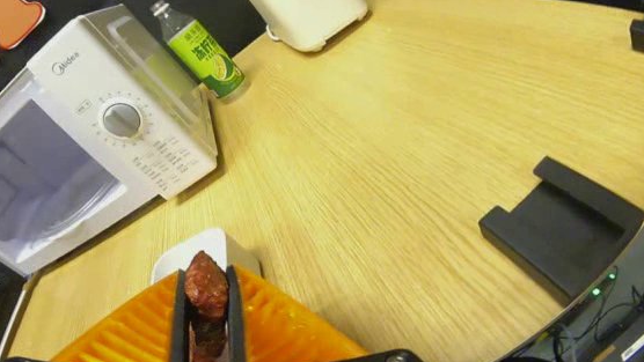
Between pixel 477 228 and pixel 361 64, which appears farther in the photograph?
pixel 361 64

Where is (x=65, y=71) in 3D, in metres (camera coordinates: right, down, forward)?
(-0.241, -0.114, 0.274)

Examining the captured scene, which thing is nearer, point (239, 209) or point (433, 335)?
point (433, 335)

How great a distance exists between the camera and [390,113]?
34.3cm

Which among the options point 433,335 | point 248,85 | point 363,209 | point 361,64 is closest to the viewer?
point 433,335

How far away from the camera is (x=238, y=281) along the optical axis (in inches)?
5.28

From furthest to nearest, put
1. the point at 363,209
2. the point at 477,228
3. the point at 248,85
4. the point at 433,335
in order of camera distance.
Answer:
the point at 248,85 → the point at 363,209 → the point at 477,228 → the point at 433,335

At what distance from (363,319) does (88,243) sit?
0.447 metres

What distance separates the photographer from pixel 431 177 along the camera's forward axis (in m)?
0.267

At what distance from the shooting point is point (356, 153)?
334 millimetres

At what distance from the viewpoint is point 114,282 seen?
36.6 cm

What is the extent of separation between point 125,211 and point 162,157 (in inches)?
5.06

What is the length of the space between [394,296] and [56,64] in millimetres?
363

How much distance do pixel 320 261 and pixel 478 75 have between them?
0.221m

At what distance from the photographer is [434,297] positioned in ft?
0.660

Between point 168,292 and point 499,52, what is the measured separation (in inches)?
13.23

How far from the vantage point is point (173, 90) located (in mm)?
405

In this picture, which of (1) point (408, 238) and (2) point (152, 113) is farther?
(2) point (152, 113)

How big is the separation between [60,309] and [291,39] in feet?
1.766

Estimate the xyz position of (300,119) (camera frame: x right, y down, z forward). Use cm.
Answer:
(-2.4, -8.0, 42.3)

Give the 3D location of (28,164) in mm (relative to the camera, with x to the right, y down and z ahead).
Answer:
(-478, -8, 472)

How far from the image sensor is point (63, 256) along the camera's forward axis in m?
0.476

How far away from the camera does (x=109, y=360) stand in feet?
0.261
